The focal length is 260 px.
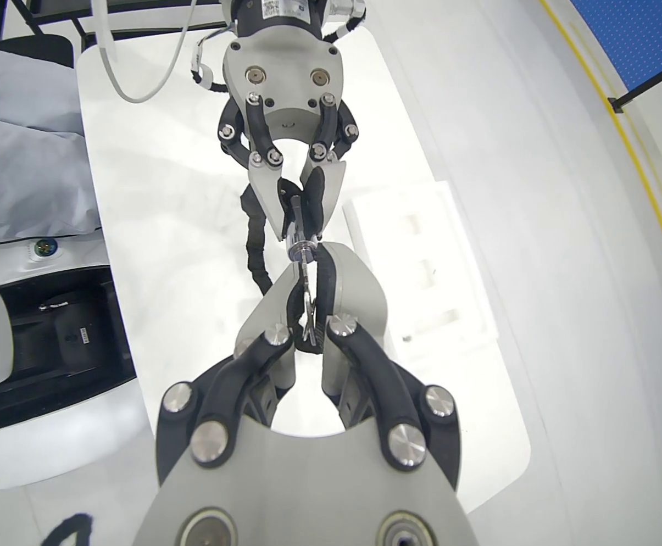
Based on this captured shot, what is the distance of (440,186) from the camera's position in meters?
0.494

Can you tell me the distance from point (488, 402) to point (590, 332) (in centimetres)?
145.0

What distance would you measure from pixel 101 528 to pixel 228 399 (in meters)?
1.276

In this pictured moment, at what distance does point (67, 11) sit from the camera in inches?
21.97

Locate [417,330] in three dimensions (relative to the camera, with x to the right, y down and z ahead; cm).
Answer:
(14.4, 9.7, 45.5)

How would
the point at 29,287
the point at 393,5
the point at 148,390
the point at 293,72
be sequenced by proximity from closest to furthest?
the point at 293,72
the point at 148,390
the point at 29,287
the point at 393,5

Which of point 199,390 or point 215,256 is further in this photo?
point 215,256

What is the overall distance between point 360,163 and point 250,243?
259 mm

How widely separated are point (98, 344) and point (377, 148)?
82.0 centimetres

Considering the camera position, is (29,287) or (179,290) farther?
(29,287)

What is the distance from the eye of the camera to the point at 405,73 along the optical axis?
4.346ft

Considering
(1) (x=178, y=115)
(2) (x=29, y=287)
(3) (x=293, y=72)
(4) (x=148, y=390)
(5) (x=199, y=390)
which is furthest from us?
(2) (x=29, y=287)

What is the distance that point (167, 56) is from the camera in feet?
1.398

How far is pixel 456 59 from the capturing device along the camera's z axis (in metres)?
1.445

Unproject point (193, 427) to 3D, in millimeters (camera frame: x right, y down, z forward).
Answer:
(-35, 39, 65)

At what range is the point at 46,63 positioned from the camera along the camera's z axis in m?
0.434

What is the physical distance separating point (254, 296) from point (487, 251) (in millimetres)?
1260

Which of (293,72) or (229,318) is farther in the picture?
(229,318)

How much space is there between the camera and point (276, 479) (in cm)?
5.4

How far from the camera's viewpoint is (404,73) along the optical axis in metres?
1.321

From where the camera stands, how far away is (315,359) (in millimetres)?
432

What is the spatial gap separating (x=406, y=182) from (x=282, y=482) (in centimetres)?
53.8

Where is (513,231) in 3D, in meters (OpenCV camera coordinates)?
(0.943, -0.215, 1.363)
